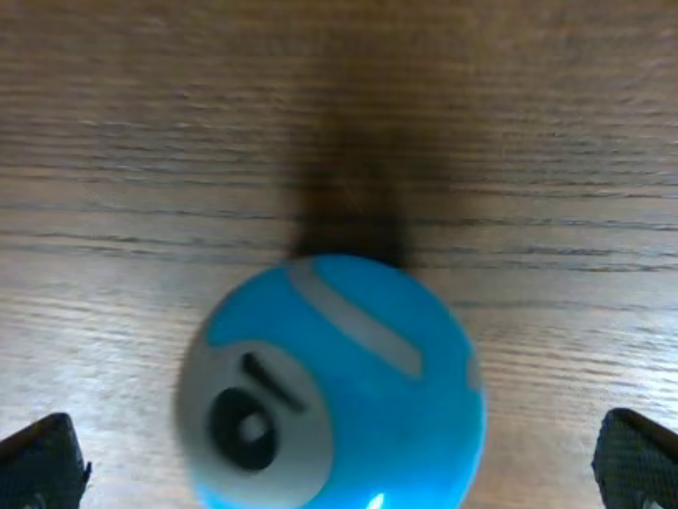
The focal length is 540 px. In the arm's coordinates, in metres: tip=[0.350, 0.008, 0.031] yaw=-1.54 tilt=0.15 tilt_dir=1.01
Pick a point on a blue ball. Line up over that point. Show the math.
Blue ball: pixel (334, 400)
Going straight down, the gripper lands at: (339, 440)
Error right in the picture: about -0.001 m
Error up in the picture: about 0.014 m
Picture right, in the arm's axes = (cos(yaw), sin(yaw)) = (cos(-1.54), sin(-1.54)) = (0.031, -1.000)
Picture up, in the arm's axes = (-sin(yaw), cos(yaw)) = (1.000, 0.031)
Move = error right * picture right + error up * picture up = -0.001 * (0.031, -1.000) + 0.014 * (1.000, 0.031) = (0.014, 0.001) m
Goal = tip + move = (0.350, 0.008) + (0.014, 0.001) = (0.364, 0.009) m
Distance to move = sqrt(0.014^2 + 0.001^2) = 0.014 m
Lined up before the move (within 0.02 m)? 0.014 < 0.02, so yes
